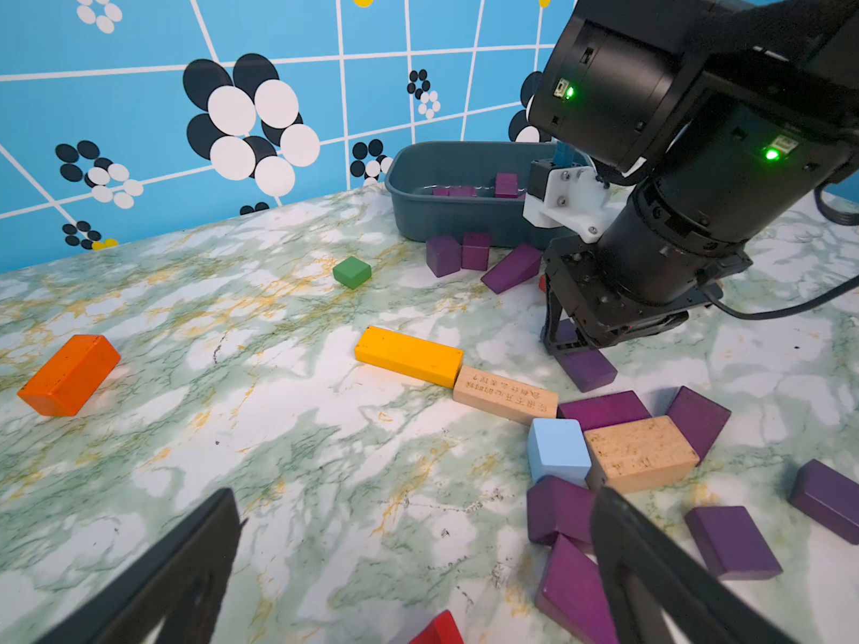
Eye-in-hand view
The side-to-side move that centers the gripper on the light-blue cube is 9.5 centimetres right.
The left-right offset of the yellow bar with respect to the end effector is 0.2 centimetres right.
